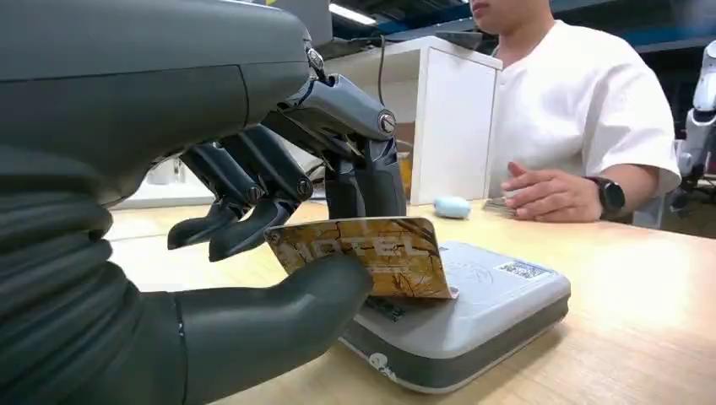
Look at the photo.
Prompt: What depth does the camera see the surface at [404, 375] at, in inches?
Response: about 5.6 inches

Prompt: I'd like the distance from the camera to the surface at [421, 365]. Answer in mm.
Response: about 139 millimeters

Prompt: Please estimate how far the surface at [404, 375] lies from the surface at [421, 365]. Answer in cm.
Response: about 0.9 centimeters

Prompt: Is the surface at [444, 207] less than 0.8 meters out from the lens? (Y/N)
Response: Y

